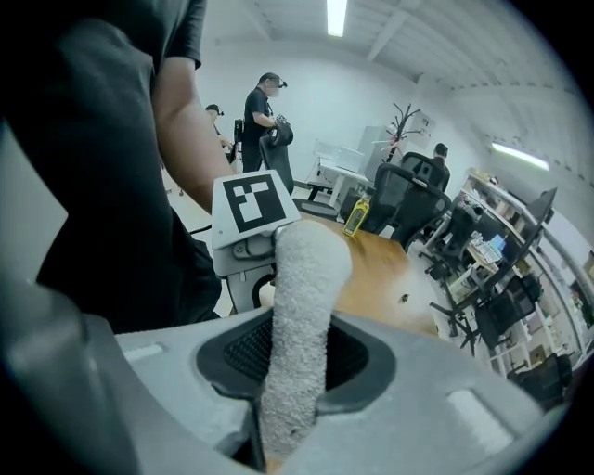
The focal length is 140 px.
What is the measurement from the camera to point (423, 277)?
1530 mm

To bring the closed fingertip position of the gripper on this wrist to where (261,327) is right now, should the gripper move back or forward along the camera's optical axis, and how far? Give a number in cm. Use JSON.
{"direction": "back", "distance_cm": 2.2}

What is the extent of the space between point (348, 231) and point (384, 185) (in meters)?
0.552

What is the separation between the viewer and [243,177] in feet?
0.404

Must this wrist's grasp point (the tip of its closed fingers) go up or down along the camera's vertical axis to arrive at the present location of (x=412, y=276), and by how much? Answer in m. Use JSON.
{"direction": "down", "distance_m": 0.096}

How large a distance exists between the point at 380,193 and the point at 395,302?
0.763 metres

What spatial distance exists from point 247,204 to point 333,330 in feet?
0.402

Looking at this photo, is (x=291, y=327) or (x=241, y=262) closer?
(x=291, y=327)

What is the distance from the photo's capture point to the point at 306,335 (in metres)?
0.081

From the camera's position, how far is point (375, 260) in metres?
0.473

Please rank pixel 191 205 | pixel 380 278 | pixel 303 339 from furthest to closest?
1. pixel 191 205
2. pixel 380 278
3. pixel 303 339

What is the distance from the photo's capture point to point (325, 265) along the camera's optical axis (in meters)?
0.084

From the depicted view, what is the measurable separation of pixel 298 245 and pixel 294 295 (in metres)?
0.031

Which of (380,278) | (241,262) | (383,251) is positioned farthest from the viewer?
(383,251)

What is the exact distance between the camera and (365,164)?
181.0cm

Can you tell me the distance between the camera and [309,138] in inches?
83.49

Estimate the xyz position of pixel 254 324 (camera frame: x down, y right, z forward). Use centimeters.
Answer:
(5.8, -2.9, 8.4)

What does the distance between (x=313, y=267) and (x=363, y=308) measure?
0.327 m

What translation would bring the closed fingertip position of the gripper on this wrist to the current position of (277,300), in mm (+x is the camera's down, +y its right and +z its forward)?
(-13, -7, -21)

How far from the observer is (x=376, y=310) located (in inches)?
12.58

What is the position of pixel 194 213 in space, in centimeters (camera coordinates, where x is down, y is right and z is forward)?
(-31.6, -136.2, 158.1)

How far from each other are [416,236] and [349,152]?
1198 millimetres

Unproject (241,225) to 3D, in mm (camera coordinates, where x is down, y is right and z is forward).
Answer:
(-11, -50, 118)

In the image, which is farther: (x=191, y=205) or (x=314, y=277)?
(x=191, y=205)

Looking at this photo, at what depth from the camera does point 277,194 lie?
5.37 inches

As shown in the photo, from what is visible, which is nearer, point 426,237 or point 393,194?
point 393,194

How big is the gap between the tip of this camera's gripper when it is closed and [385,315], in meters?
0.352
